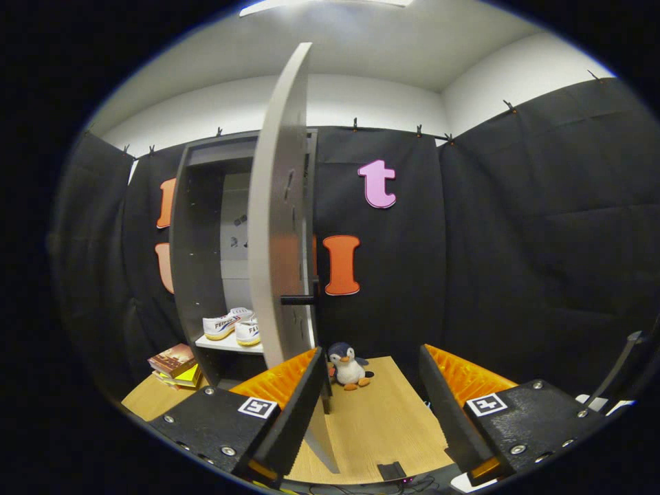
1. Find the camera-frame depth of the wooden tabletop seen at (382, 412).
20.0 inches.
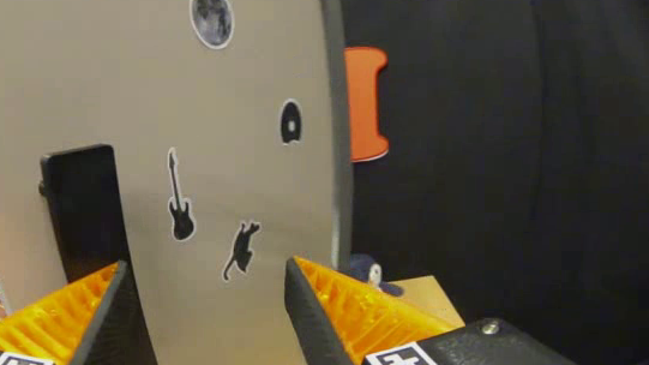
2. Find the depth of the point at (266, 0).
10.4 inches.
